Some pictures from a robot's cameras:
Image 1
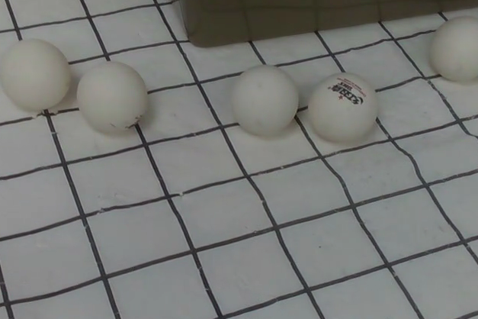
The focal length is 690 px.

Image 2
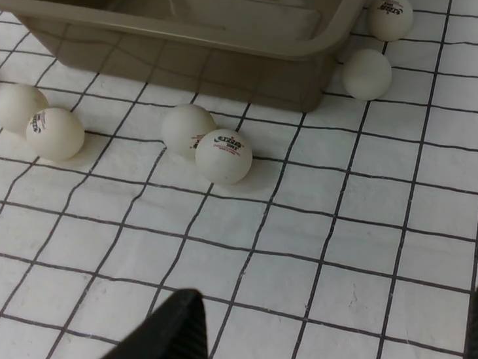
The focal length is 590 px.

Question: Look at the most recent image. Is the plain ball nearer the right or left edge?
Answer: right

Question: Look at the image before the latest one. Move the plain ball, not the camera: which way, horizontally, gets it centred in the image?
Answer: right

